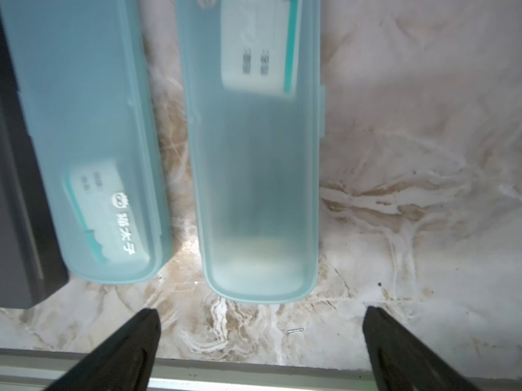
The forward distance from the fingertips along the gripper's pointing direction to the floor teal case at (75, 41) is 8.2 centimeters.
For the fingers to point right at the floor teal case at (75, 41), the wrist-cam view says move up.
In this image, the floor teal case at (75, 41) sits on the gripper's left.
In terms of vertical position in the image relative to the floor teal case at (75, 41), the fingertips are further down.
